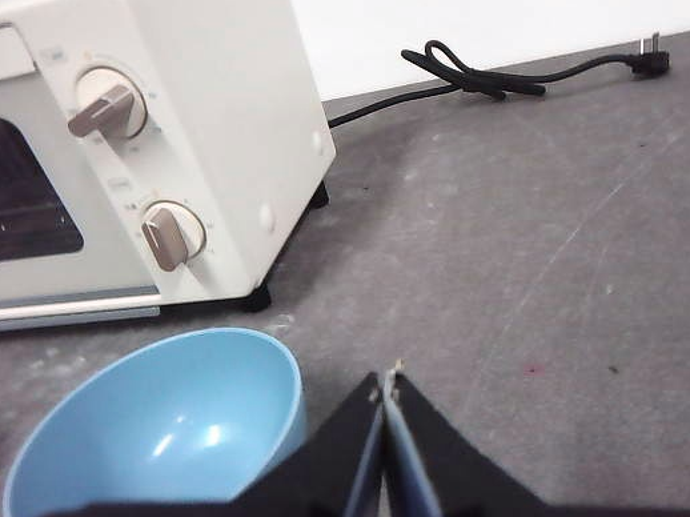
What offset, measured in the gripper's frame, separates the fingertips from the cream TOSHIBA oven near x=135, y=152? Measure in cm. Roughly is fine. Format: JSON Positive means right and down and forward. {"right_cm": -13, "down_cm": -2, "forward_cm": 20}
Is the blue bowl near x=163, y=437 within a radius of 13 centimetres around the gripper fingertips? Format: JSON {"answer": false}
